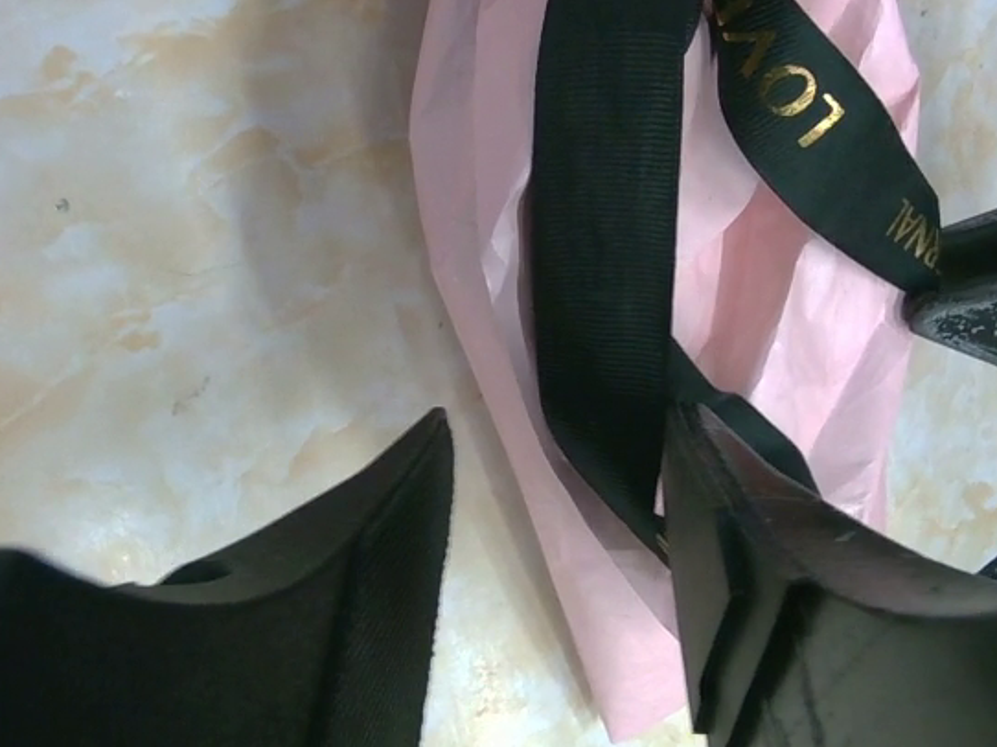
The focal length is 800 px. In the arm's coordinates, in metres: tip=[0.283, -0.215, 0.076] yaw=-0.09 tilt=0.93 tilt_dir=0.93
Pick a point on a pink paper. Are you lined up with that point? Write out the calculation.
Pink paper: at (790, 328)
Spot straight below the gripper: (566, 423)
Gap right in the picture ≈ 0.071 m
Gap up in the picture ≈ 0.011 m
Picture right, in the arm's axes = (cos(yaw), sin(yaw)) = (cos(-0.09), sin(-0.09)) = (0.996, -0.090)
Picture up, in the arm's axes = (-sin(yaw), cos(yaw)) = (0.090, 0.996)
Move = gap right × picture right + gap up × picture up = 0.071 × (0.996, -0.090) + 0.011 × (0.090, 0.996) = (0.072, 0.005) m
New position = tip + move = (0.283, -0.215) + (0.072, 0.005) = (0.355, -0.210) m
Distance to move = √(0.072² + 0.005²) = 0.072 m
Lined up (within 0.02 m)? 0.072 ≥ 0.02, so no
